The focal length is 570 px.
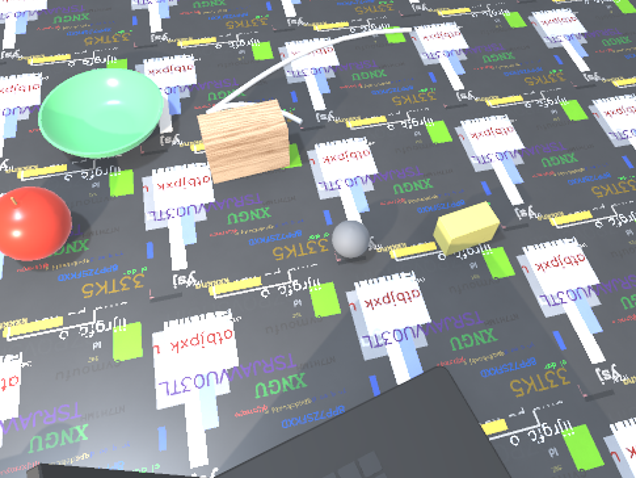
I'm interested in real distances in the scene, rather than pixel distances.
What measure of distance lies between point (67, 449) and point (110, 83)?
0.423 meters

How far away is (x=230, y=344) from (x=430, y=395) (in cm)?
19.5

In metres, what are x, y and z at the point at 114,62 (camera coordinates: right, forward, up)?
(-0.270, 0.766, 0.237)

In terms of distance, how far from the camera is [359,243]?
23.07 inches

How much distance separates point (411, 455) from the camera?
1.647ft

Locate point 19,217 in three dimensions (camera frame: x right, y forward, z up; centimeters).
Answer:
(-28.1, 55.8, 2.2)

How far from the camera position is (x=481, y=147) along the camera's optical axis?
0.696m

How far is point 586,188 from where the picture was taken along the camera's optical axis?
0.665m

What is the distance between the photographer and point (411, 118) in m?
0.720

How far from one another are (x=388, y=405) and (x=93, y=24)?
0.653 meters

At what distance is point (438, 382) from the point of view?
534mm

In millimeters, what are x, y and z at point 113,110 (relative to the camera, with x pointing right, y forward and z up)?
(-252, 715, 160)

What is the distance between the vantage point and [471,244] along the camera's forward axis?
0.617 meters

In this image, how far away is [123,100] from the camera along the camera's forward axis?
2.356 feet

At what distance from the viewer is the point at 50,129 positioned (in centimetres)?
66.9
